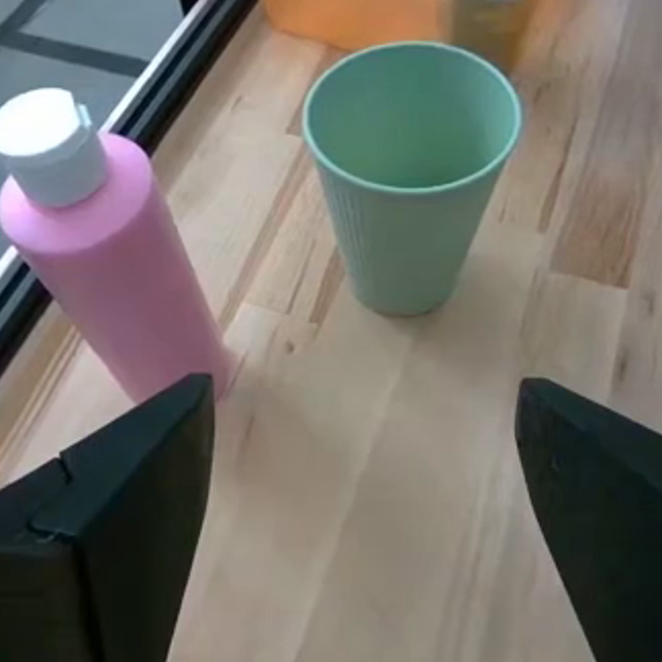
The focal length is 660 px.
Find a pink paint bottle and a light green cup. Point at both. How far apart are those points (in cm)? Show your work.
Pink paint bottle: pixel (88, 227), depth ≈ 20.0 cm
Light green cup: pixel (411, 107), depth ≈ 29.2 cm
Offset across the image ≈ 12.9 cm
Depth offset = 29.2 − 20.0 = 9.2 cm
Total distance = √(offset across the image² + depth offset²) = √(12.9² + 9.2²) = 15.8 cm
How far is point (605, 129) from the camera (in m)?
0.382
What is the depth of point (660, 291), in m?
0.322
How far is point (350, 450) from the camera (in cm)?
29.3
